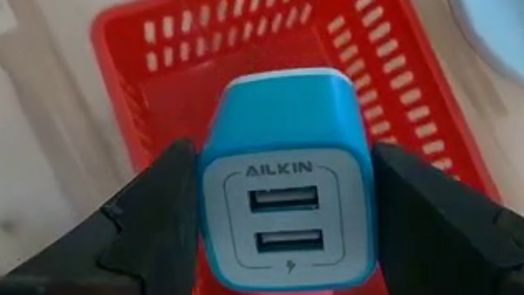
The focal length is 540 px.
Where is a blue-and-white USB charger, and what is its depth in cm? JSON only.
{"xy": [287, 174], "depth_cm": 9.4}
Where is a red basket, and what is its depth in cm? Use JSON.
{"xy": [314, 9], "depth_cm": 23.4}
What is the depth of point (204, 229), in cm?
9.9
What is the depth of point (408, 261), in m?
0.08
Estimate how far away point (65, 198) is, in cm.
21.4
